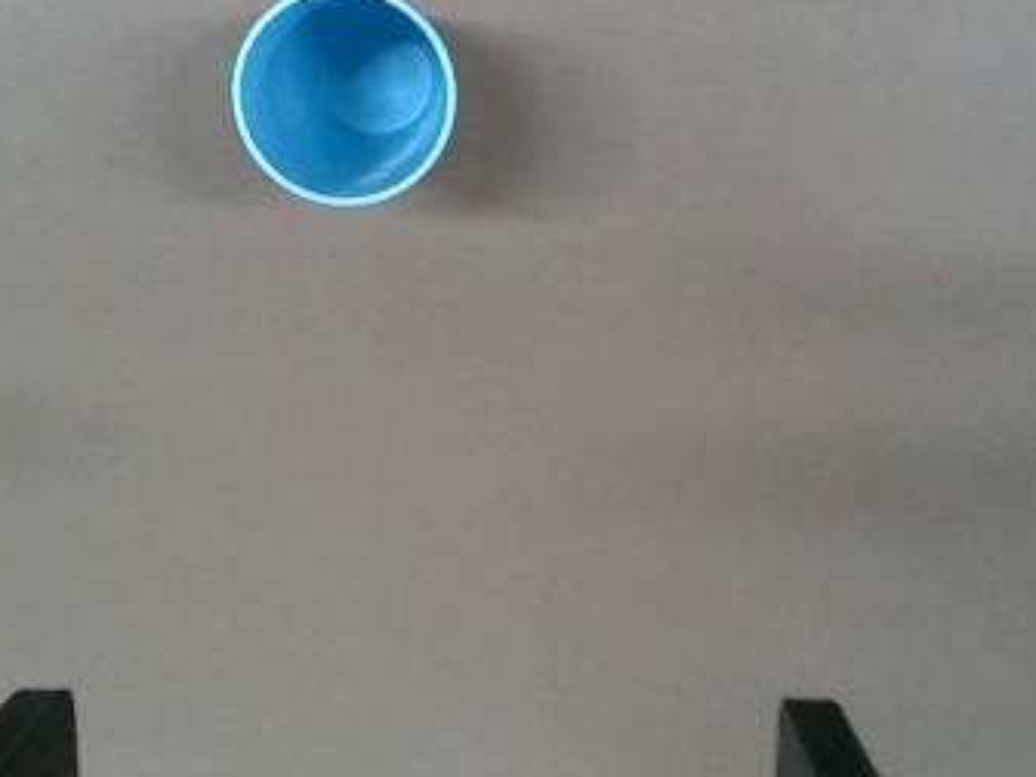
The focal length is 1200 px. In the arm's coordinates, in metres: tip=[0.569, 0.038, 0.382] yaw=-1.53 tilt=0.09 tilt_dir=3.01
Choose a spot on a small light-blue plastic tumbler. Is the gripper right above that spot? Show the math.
Small light-blue plastic tumbler: at (340, 69)
Spot straight below the gripper: (497, 247)
Error right in the picture ≈ -0.067 m
Error up in the picture ≈ 0.080 m
Picture right, in the arm's axes = (cos(yaw), sin(yaw)) = (cos(-1.53), sin(-1.53)) = (0.041, -0.999)
Picture up, in the arm's axes = (-sin(yaw), cos(yaw)) = (0.999, 0.041)
Move = error right · picture right + error up · picture up = -0.067 · (0.041, -0.999) + 0.080 · (0.999, 0.041) = (0.077, 0.070) m
New position = tip + move = (0.569, 0.038) + (0.077, 0.070) = (0.646, 0.108) m
Length of the move = √(0.077² + 0.070²) = 0.104 m
Lined up (within 0.02 m)? 0.104 ≥ 0.02, so no
